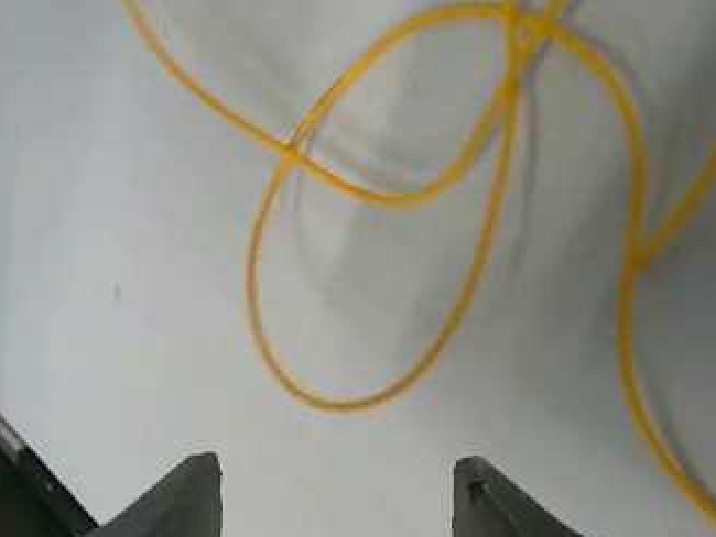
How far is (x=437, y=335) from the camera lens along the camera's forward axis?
16.9 cm

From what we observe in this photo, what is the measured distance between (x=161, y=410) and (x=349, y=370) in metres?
0.08

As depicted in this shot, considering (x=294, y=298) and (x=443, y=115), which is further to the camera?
(x=294, y=298)

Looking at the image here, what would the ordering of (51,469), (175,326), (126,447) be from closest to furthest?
(175,326) < (126,447) < (51,469)

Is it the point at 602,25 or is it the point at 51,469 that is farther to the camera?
the point at 51,469

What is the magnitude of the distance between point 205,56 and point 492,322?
0.09 metres

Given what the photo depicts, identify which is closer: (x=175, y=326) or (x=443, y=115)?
(x=443, y=115)

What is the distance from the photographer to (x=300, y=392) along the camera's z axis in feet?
0.65

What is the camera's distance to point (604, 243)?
0.465 feet

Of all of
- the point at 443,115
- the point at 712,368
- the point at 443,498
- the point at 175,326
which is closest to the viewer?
the point at 712,368

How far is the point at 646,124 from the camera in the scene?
0.13 metres

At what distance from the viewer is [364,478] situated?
0.633 feet

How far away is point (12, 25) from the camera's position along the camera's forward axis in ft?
0.80

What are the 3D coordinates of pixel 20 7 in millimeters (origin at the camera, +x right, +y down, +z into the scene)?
(-92, -70, 237)

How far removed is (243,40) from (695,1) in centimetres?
9.4

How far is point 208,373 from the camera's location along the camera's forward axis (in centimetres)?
22.2

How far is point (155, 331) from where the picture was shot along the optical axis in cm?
23.4

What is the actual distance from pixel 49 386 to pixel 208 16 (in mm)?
151

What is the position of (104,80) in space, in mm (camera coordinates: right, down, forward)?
(-65, -47, 221)

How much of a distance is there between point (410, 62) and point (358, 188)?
27mm

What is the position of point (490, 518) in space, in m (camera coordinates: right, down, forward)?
(0.017, 0.032, 0.109)

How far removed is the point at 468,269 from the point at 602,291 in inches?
1.05

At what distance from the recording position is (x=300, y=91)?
0.582 feet
